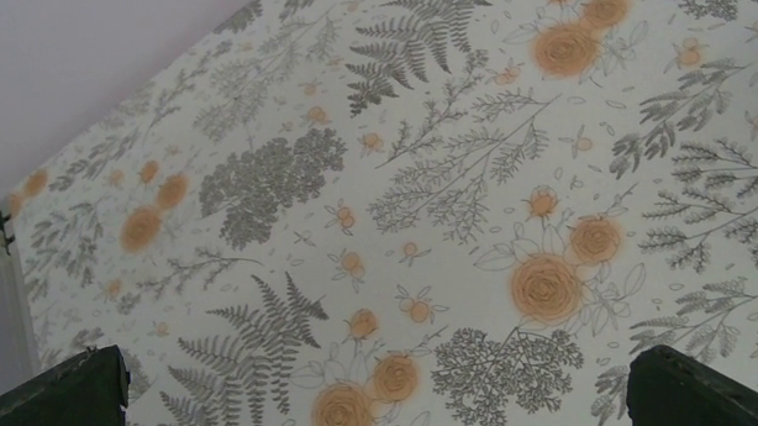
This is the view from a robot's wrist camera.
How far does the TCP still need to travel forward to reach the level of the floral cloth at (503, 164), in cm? 26.0 cm
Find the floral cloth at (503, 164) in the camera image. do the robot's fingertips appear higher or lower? lower
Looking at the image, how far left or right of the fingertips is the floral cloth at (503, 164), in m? right: 0.087 m
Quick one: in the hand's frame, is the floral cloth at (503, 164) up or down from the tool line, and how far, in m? down: 0.067 m
